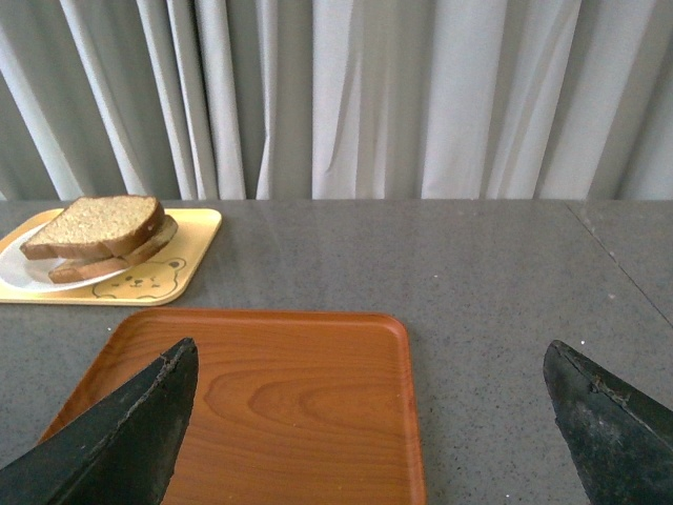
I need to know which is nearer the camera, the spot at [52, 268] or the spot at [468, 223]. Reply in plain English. Between the spot at [468, 223] and the spot at [52, 268], the nearer to the camera turns out to be the spot at [52, 268].
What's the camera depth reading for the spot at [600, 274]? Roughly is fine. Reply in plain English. In this image, the depth of the spot at [600, 274] is roughly 525 millimeters.
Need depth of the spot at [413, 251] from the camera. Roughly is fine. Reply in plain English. Relative to the camera, the spot at [413, 251] sits at a depth of 575 millimeters.
